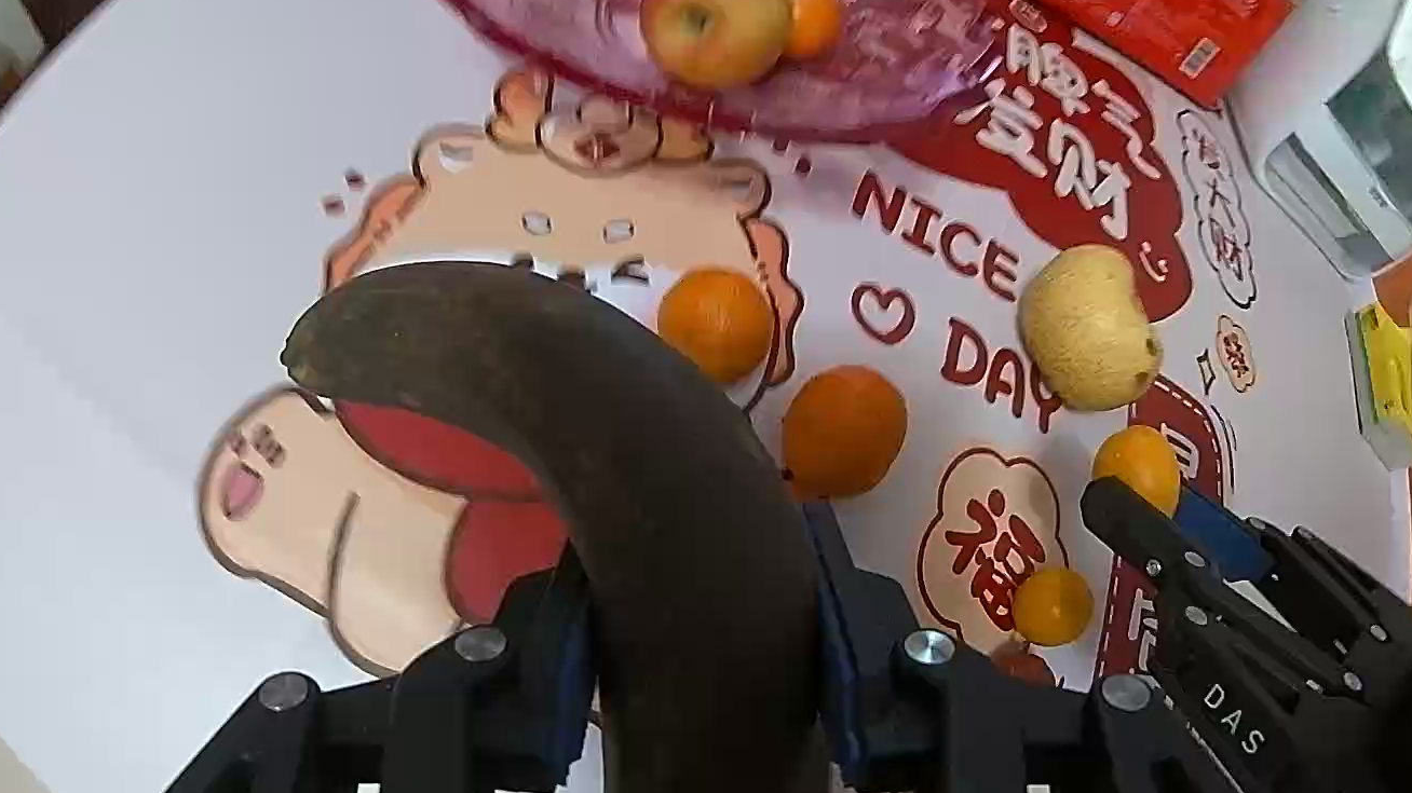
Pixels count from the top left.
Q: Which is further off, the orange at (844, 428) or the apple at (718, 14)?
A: the apple
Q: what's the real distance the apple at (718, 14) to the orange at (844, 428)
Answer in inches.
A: 6.8 inches
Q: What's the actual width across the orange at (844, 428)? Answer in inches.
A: 1.6 inches
